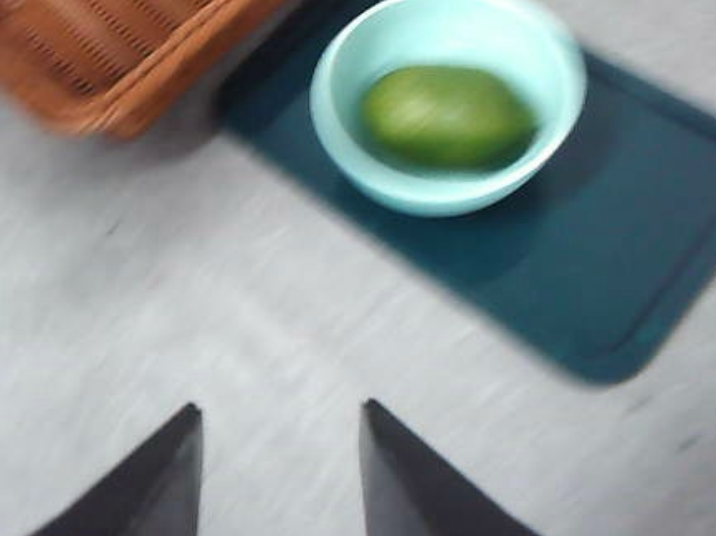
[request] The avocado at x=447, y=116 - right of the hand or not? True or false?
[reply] True
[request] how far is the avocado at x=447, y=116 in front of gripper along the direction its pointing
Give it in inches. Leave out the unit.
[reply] 9.7
